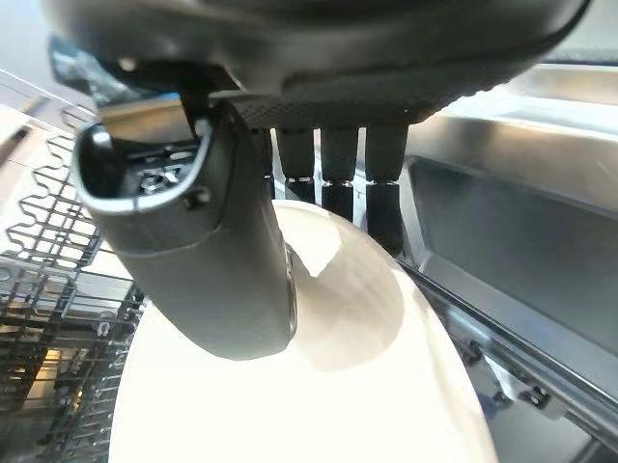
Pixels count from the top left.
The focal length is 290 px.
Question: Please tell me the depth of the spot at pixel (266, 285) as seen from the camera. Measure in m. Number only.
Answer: 0.074

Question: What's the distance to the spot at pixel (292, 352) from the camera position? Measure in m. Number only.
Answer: 0.125

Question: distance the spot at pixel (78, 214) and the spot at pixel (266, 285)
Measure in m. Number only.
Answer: 0.418

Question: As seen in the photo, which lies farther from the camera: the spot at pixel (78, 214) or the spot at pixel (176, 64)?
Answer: spot at pixel (78, 214)

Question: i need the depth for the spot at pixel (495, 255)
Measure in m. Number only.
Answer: 0.205

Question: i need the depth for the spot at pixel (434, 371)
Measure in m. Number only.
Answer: 0.102

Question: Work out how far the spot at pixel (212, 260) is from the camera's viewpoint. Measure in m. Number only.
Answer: 0.061

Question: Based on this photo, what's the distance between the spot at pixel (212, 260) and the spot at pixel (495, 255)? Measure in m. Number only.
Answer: 0.208

